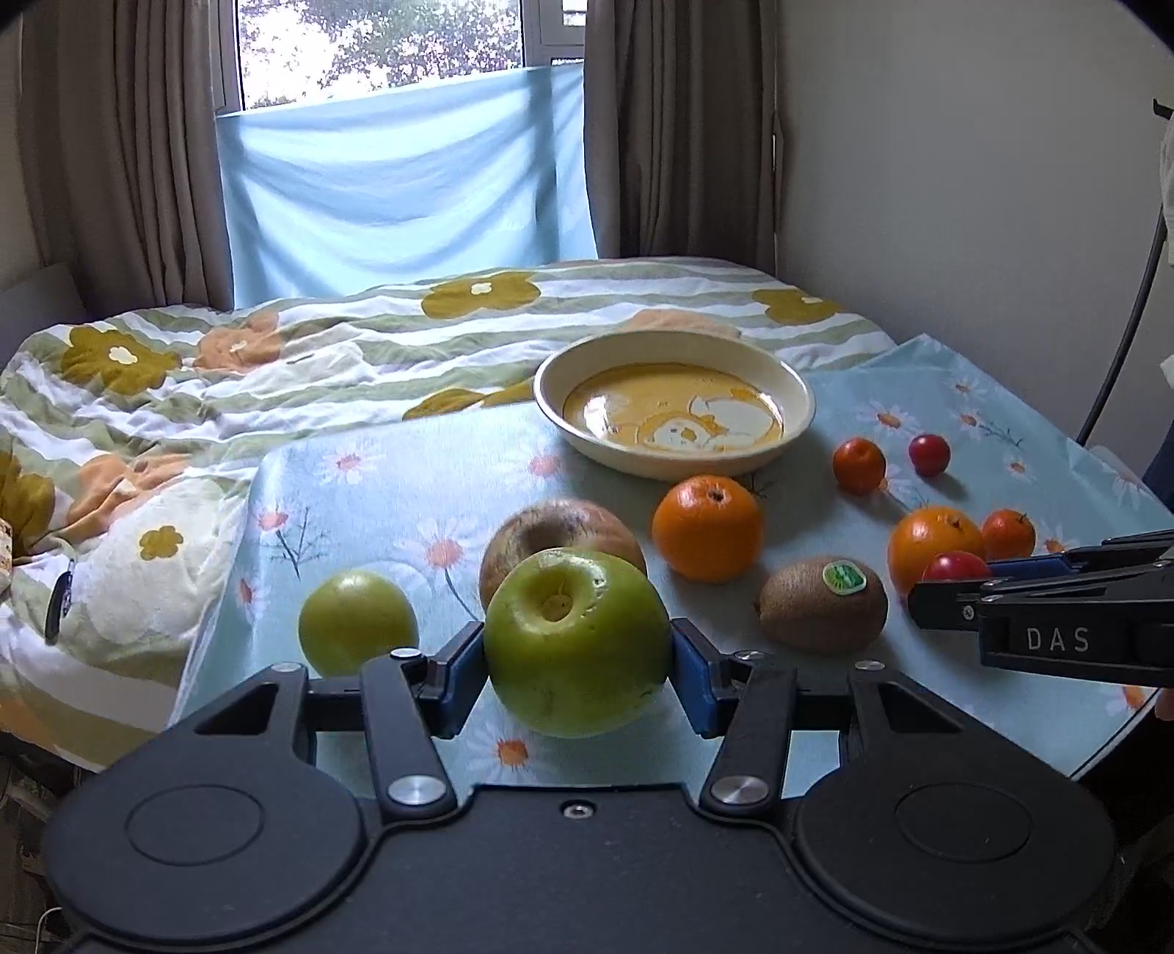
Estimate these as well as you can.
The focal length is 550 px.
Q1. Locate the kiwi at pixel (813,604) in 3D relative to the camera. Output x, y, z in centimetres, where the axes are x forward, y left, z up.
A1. (22.4, -10.4, -4.2)

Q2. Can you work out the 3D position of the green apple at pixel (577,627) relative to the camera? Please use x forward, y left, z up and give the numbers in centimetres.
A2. (12.3, 0.0, -2.7)

